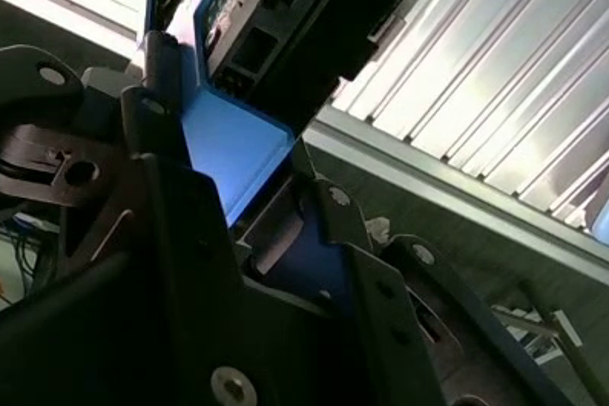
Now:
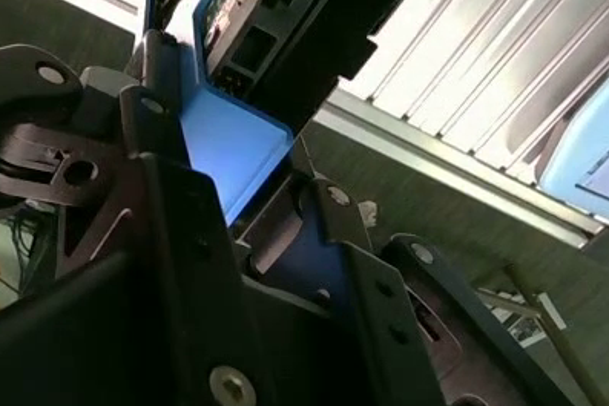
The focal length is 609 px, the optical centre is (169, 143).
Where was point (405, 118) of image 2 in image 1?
[445, 159]
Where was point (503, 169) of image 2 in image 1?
[550, 212]
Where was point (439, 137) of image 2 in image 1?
[481, 178]
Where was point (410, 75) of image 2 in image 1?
[452, 115]
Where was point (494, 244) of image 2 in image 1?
[510, 261]
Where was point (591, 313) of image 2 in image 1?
[608, 331]
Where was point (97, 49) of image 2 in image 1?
[103, 63]
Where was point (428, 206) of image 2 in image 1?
[443, 222]
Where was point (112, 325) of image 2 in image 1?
on the gripper
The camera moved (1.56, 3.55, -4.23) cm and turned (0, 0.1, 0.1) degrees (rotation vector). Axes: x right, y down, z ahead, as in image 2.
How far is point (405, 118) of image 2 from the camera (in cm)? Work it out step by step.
In image 1: (445, 159)
Lens distortion: small
Without the rotation = (445, 159) rotated by (0, -0.1, -0.1) degrees = (444, 159)
Parallax in y = 159 − 118 = 41 px
Pixels from centre = 159 − 143 = 16 px
Depth = (focal length × move down − pixels from centre × move ahead) ÷ parallax = (609 × 3.55 − 16 × (-4.23)) ÷ 41 = (2161.95 − (-67.68)) ÷ 41 = 2229.63 ÷ 41 = 54.4 cm
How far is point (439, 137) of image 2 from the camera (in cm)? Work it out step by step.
In image 1: (481, 178)
Lens distortion: small
Without the rotation = (481, 178) rotated by (0, -0.1, -0.1) degrees = (480, 177)
Parallax in x = 480 − 439 = 41 px
Pixels from centre = 480 − 169 = 311 px
Depth = (focal length × move right − pixels from centre × move ahead) ÷ parallax = (609 × 1.56 − 311 × (-4.23)) ÷ 41 = (950.04 − (-1315.53)) ÷ 41 = 2265.57 ÷ 41 = 55.3 cm
